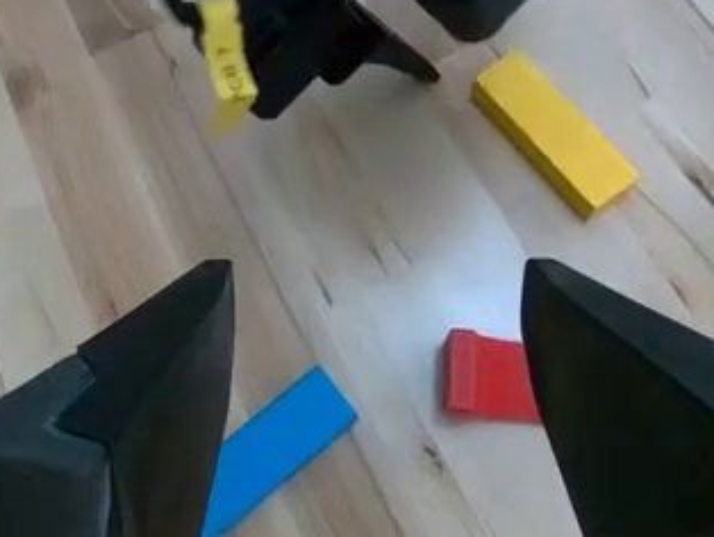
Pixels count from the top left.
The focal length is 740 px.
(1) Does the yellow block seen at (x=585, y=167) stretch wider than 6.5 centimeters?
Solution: No
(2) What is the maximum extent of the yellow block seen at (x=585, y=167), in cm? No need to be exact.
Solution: ~8 centimeters
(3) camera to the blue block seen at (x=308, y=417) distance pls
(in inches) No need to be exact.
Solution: ~11 inches
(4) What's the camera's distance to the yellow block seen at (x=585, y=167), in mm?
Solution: ~304 millimeters
